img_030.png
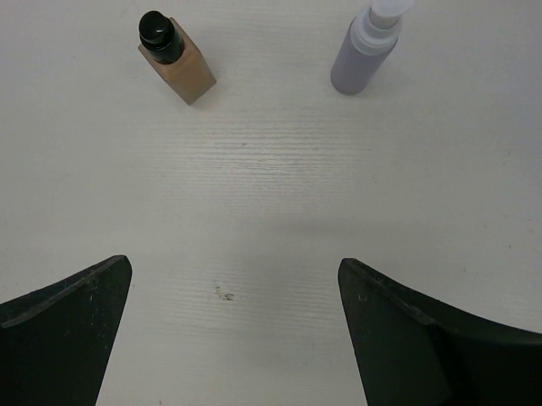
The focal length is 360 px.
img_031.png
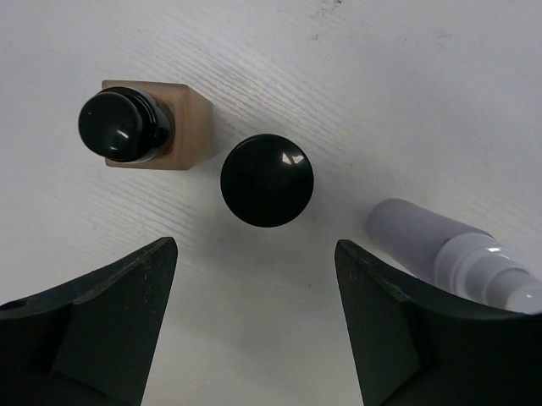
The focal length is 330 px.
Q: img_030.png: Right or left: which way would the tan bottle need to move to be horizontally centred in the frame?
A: right
